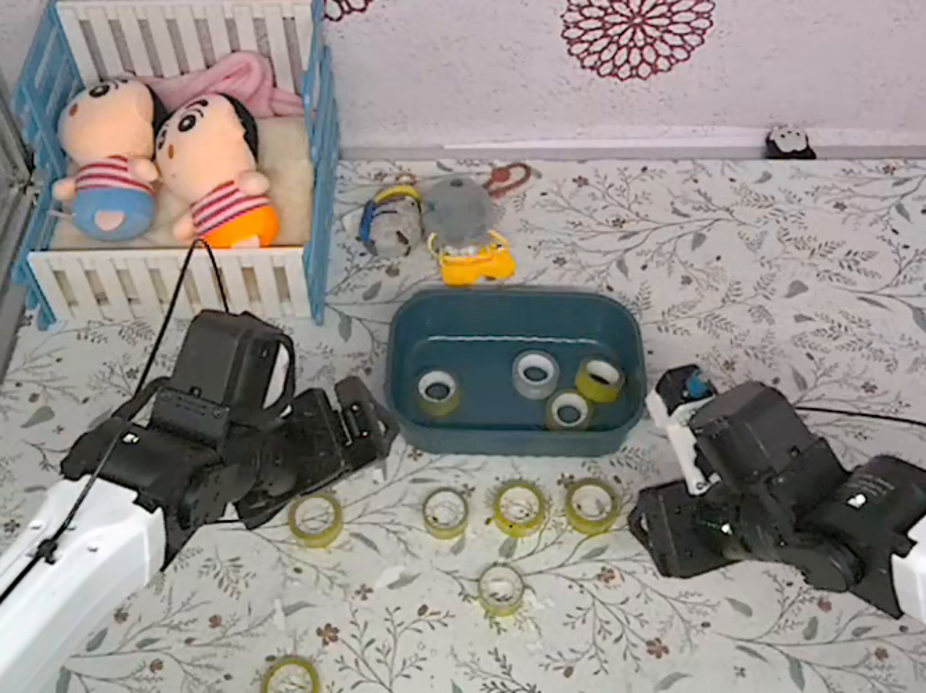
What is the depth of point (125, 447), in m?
0.595
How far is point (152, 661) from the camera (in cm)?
86.4
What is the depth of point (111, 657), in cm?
87.0
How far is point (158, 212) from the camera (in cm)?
109.5
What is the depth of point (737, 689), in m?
0.851
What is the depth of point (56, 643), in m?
0.506
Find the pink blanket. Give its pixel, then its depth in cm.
(249, 76), 112.6 cm
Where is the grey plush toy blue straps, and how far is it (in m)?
(392, 220), 1.110 m
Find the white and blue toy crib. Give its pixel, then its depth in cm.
(187, 150), 104.7 cm
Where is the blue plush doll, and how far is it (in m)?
(110, 127), 1.074 m
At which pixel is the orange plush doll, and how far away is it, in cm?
(208, 147), 104.7 cm
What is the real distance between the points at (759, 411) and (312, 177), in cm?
58.8
